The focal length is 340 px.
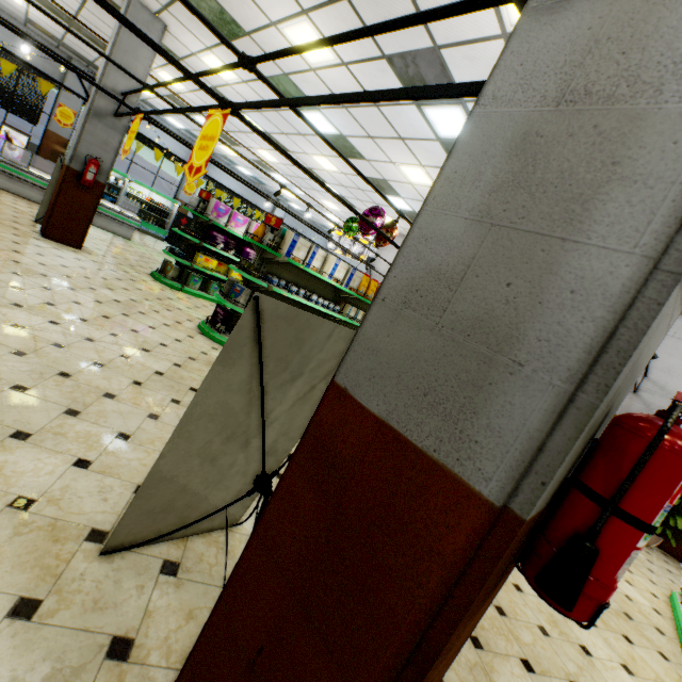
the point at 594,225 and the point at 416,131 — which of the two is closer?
the point at 594,225

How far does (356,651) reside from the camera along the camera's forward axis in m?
0.90

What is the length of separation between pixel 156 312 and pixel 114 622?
5.34 meters

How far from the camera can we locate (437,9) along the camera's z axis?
177cm

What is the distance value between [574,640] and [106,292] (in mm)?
7579

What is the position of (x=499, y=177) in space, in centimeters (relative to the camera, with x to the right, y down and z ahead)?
(44, -45, 94)

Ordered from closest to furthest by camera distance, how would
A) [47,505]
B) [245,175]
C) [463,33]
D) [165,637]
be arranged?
[165,637], [47,505], [463,33], [245,175]

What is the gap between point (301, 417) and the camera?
2.10 metres

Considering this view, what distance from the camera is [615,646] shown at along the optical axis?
10.9 ft

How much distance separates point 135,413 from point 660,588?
25.8 feet

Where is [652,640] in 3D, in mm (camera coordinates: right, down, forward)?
(3421, 3292, 3742)

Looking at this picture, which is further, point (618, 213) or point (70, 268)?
point (70, 268)

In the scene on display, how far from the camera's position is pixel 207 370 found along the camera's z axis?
4.80 metres

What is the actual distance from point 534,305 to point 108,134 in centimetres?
922

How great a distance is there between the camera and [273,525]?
1.19 metres

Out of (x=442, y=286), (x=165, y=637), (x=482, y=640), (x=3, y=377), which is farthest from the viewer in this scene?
(x=3, y=377)

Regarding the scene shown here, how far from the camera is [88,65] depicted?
12.8 m

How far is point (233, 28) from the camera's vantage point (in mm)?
5902

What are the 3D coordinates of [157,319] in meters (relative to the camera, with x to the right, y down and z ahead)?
(-3.12, -0.37, 5.79)

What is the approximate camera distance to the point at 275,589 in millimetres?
1123

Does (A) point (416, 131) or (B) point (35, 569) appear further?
(A) point (416, 131)

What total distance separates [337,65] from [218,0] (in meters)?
2.09

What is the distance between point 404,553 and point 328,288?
7.13m
